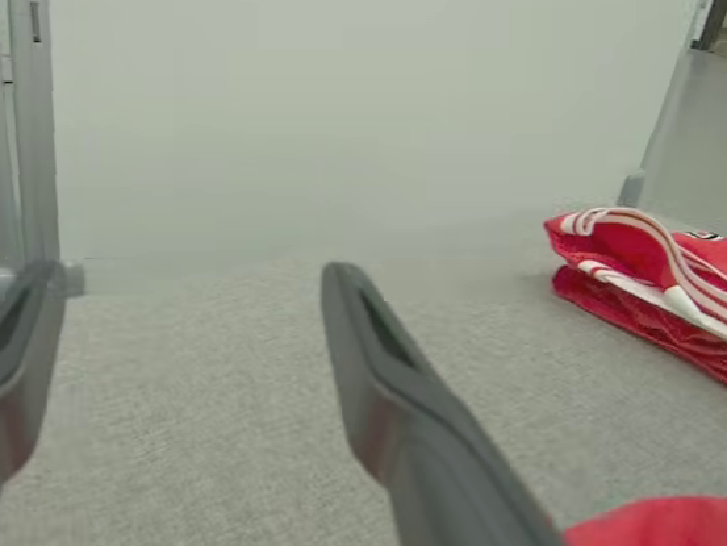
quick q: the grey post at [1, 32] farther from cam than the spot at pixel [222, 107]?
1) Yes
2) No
2)
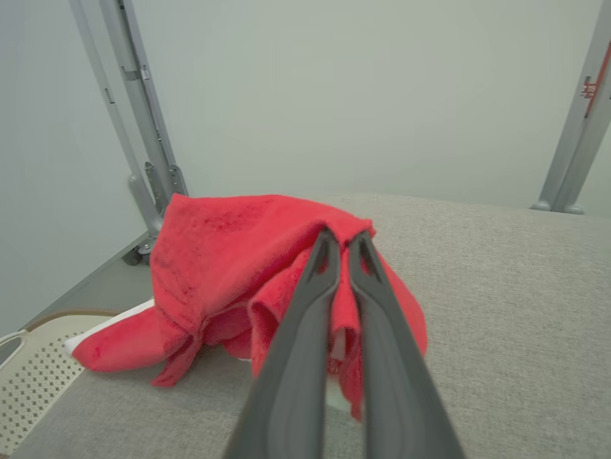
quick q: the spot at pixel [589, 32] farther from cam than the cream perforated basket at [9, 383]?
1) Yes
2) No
2)
